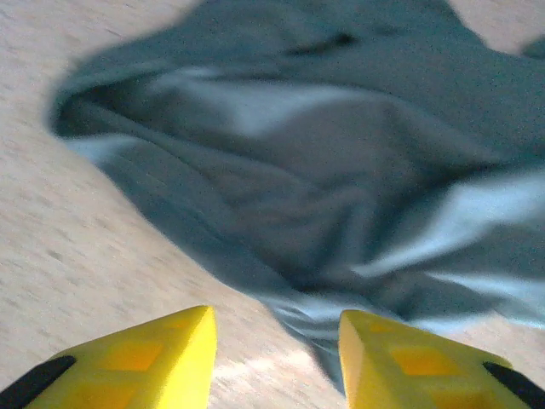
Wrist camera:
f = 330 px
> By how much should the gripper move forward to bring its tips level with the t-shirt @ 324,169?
12.5 cm along the approach axis.
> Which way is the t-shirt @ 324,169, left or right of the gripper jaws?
Right, no doubt.
